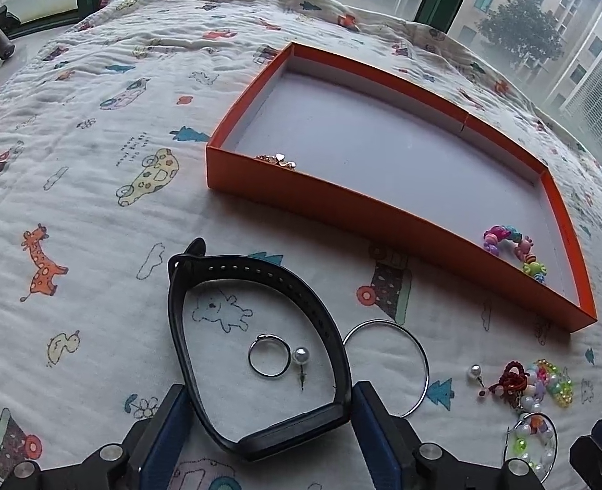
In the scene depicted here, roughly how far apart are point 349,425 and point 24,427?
148mm

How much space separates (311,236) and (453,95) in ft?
1.091

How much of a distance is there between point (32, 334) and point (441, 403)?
0.205m

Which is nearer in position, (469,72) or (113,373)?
(113,373)

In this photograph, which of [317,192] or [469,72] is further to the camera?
[469,72]

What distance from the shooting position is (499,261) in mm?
159

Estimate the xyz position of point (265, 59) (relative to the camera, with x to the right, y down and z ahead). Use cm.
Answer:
(-3.1, -19.3, 29.0)

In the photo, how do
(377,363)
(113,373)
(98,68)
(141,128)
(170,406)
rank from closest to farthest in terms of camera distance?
(170,406)
(113,373)
(377,363)
(141,128)
(98,68)

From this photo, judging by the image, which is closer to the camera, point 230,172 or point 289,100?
point 230,172

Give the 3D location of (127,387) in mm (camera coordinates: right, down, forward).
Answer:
(-72, 57, 108)

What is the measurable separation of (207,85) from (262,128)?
8.0 centimetres

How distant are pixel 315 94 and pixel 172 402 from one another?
0.258 meters

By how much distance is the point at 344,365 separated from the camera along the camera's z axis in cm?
12.5

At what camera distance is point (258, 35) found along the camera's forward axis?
324mm

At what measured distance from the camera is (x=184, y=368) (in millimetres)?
112

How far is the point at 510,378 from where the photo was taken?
144mm

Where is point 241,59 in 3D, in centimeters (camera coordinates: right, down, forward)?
(-5.4, -18.9, 28.1)

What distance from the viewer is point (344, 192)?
0.511 feet

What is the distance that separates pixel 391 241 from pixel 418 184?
73 millimetres

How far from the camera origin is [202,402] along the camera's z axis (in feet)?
0.372

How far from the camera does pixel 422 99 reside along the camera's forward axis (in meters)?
0.280

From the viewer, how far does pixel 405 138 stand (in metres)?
0.256

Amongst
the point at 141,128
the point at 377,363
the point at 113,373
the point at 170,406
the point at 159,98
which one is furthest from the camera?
the point at 159,98
